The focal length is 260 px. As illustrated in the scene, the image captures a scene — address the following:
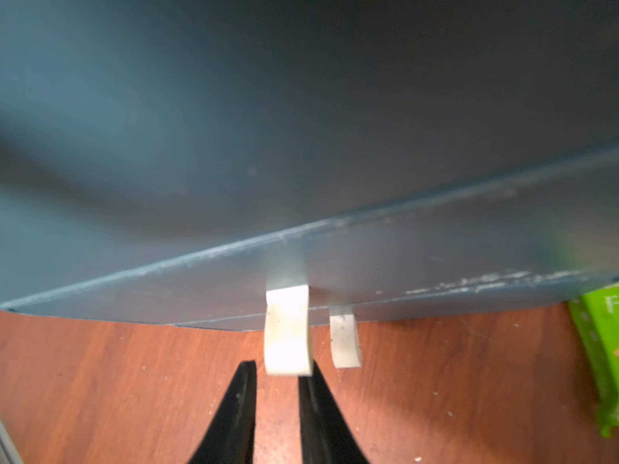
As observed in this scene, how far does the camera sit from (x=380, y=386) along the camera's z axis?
159 millimetres

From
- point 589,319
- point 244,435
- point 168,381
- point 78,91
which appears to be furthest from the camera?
point 168,381

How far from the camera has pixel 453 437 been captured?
0.142m

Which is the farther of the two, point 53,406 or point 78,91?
point 53,406

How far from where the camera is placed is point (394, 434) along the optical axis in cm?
15.0

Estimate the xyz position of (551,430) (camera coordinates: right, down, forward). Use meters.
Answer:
(0.108, 0.084, 0.132)

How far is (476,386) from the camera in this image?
0.145 m

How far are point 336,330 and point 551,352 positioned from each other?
0.104 m

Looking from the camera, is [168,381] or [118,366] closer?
[168,381]

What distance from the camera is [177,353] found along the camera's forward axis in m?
0.218

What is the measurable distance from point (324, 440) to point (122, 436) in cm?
25.5

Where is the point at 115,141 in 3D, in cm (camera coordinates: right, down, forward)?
(-2.8, -1.2, 3.5)

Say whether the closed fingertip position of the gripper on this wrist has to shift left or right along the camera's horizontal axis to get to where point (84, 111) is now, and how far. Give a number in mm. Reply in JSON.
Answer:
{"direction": "left", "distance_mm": 20}

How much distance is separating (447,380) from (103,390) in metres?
0.299

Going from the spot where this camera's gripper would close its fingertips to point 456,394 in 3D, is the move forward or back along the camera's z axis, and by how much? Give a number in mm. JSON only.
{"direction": "forward", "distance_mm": 52}

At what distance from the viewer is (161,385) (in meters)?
0.214

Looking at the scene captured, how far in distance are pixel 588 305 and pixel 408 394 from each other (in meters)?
0.091

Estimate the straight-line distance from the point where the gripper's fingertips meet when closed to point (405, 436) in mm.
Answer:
96

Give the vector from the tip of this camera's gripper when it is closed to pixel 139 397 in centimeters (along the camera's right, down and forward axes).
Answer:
(-14.3, 8.9, 12.4)

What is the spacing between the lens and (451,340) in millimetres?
155

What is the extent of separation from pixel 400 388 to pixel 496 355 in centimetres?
5.1

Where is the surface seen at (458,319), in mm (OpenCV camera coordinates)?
(82, 46, 157)

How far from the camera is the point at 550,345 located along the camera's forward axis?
14.2 cm

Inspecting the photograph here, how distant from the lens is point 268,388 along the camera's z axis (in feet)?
0.596

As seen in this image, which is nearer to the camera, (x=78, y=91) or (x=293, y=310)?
(x=78, y=91)

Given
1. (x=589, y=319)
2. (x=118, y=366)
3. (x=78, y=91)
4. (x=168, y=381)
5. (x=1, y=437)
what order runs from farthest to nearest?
(x=1, y=437) > (x=118, y=366) > (x=168, y=381) > (x=589, y=319) > (x=78, y=91)

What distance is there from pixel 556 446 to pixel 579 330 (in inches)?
1.93
